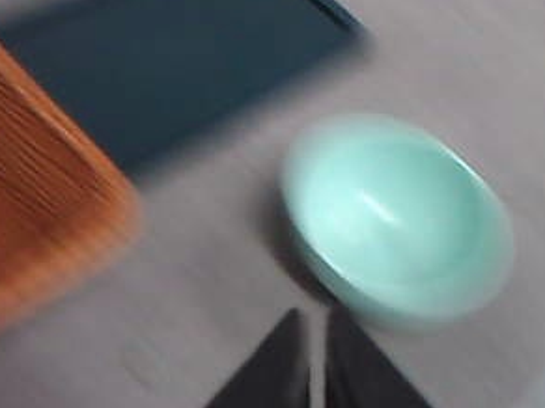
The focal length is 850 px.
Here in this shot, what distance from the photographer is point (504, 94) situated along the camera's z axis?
0.64 meters

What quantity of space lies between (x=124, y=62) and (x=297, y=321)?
49.0 cm

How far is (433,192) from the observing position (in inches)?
20.73

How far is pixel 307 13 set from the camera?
654mm

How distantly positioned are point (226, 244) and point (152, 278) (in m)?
0.05

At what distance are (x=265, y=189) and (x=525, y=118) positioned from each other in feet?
0.71

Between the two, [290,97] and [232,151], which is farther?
[290,97]

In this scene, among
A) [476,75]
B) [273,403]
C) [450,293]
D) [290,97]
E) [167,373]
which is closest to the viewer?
[273,403]

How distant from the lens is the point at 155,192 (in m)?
0.53

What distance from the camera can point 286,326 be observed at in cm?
12.0

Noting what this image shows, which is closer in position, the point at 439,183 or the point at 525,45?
the point at 439,183

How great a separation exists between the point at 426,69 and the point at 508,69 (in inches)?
2.76

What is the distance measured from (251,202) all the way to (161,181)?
0.06 meters

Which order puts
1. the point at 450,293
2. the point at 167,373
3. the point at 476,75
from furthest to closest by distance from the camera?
the point at 476,75
the point at 450,293
the point at 167,373

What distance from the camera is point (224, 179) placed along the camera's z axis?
549 mm

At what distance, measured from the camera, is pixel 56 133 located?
1.523 ft

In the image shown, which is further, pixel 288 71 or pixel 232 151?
pixel 288 71

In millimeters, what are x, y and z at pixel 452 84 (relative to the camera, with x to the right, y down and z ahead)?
(138, -91, 638)

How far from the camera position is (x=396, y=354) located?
0.49 m

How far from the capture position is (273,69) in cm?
61.1

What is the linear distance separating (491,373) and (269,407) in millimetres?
423

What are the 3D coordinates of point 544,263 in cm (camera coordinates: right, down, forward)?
(17.6, 3.9, 54.6)

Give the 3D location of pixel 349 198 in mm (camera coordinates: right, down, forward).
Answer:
(49, -3, 532)
